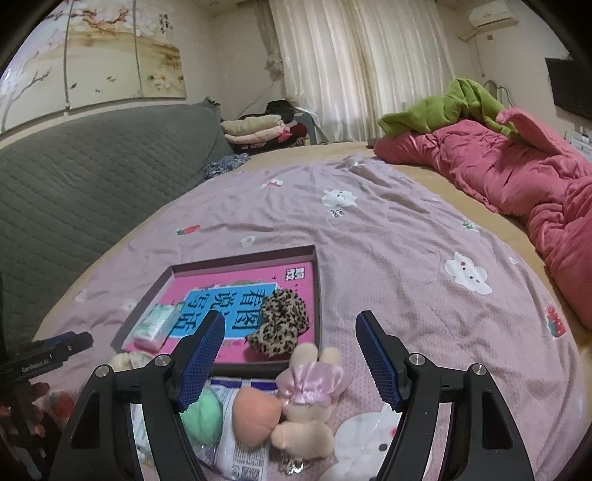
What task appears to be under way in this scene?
Sorting or picking up small items
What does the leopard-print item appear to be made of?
It appears to be made of soft fabric.
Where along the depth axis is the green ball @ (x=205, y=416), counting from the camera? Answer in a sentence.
The range from the camera to the green ball @ (x=205, y=416) is 15.6 cm.
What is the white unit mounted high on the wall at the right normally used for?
It is normally used for cooling or heating the air in a room.
